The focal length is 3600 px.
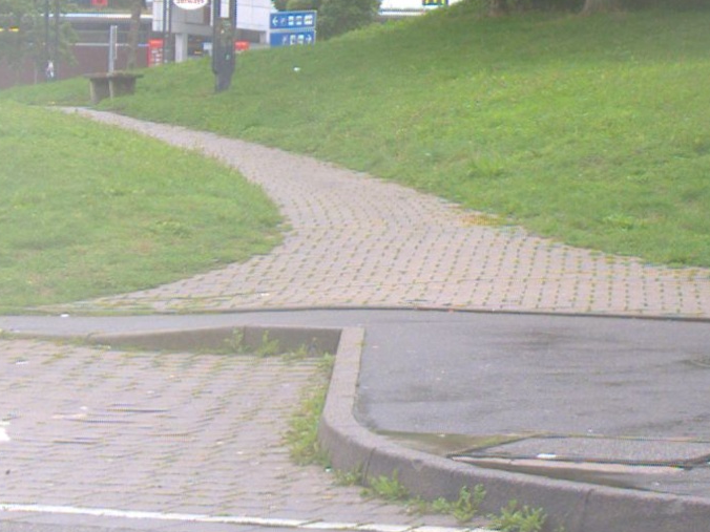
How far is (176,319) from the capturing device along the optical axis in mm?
20804

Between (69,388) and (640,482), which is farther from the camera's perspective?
(69,388)

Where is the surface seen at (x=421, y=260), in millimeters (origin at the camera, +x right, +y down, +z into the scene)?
(441, -33, 23920)

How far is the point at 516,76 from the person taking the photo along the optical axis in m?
39.2

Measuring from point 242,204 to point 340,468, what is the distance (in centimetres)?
1249

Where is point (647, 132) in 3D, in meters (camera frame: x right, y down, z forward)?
(2.48, -1.13, 30.72)

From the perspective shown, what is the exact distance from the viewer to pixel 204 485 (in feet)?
46.0

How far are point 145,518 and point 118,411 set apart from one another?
12.3 feet

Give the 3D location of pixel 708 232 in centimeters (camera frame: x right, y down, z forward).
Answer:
(251, -24, 2573)

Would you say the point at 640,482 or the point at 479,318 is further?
the point at 479,318

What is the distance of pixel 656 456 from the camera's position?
13244mm

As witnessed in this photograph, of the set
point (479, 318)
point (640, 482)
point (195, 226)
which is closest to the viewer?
point (640, 482)

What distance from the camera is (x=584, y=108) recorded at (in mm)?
34020

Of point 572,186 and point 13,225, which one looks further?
point 572,186

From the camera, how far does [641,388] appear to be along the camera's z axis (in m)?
16.1

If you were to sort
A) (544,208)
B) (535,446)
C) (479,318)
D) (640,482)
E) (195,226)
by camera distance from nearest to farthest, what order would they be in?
(640,482) < (535,446) < (479,318) < (195,226) < (544,208)

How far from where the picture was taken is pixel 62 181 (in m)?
26.9

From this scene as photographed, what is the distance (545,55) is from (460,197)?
1388 centimetres

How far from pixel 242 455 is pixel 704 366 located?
3.01m

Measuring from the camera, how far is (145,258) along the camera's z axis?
24241mm

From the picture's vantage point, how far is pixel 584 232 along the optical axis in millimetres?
25639

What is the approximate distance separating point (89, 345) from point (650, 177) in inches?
381

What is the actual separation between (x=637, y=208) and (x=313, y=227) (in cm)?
256
